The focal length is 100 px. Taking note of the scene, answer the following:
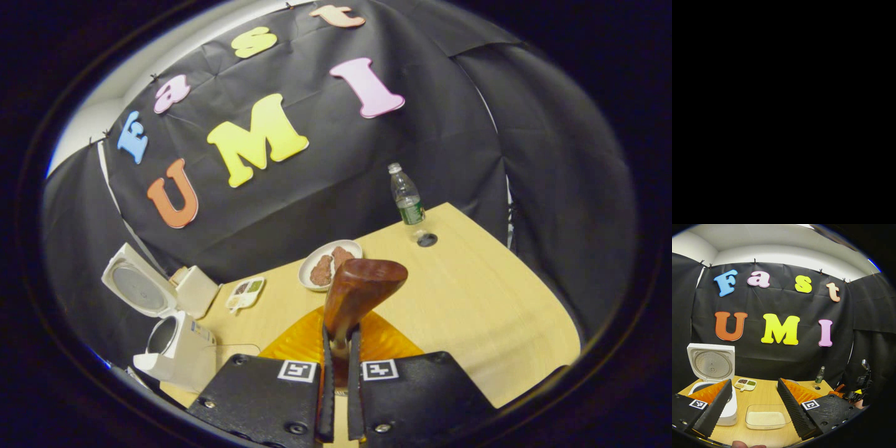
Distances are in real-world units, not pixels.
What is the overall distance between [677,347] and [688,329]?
0.240 m

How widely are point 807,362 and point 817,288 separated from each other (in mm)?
865

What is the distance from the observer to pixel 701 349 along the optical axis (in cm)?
30.7

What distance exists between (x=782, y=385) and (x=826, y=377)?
1.080m

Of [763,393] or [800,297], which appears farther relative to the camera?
[800,297]

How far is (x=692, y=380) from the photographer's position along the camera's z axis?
60.9 centimetres

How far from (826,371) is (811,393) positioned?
1.045 meters

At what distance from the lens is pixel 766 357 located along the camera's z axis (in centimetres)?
87.7

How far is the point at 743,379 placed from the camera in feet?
2.265

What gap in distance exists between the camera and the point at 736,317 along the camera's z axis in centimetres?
80.0

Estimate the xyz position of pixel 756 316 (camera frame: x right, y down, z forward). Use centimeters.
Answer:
(-23.9, -20.5, 84.4)

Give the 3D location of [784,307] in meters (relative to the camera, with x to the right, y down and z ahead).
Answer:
(0.011, -0.291, 0.884)

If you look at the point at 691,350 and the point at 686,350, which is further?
the point at 686,350

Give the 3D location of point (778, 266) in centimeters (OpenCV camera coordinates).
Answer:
(0.0, -83.0, 80.8)

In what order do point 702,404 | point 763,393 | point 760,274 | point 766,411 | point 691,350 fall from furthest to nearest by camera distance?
point 760,274 > point 763,393 > point 766,411 > point 691,350 > point 702,404

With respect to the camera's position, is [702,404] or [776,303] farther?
[776,303]

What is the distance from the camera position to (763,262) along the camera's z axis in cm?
77.3

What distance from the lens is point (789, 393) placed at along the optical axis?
100mm

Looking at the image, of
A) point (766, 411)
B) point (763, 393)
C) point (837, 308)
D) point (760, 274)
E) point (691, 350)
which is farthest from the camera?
point (837, 308)

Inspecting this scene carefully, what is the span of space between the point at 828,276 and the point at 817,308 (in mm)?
547

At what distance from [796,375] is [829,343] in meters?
0.487

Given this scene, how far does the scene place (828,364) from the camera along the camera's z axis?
968mm

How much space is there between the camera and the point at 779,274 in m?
0.827
